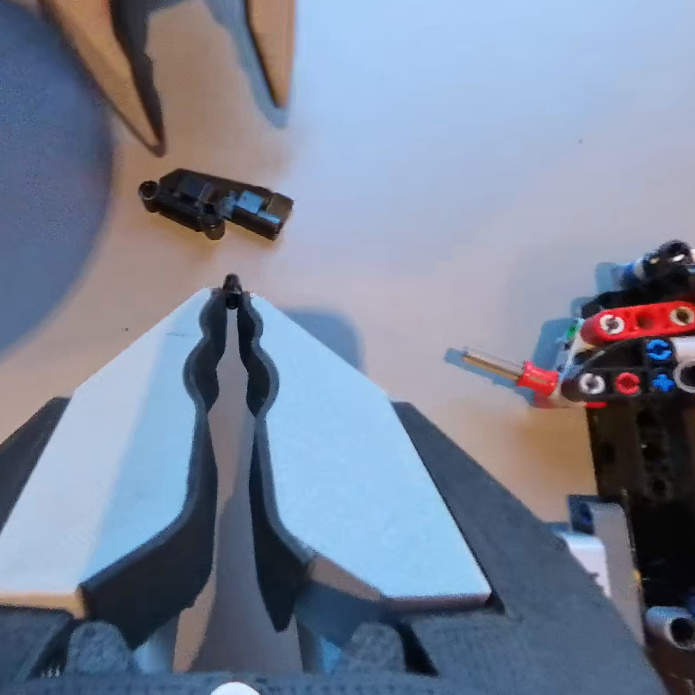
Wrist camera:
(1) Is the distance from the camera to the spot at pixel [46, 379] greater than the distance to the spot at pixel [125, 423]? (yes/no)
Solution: Yes.
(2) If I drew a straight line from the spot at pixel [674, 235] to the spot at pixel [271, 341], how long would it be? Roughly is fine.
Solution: Roughly 14 cm.
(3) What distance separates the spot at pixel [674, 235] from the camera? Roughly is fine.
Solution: Roughly 19 cm.
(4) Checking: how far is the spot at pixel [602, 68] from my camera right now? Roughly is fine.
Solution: Roughly 20 cm.
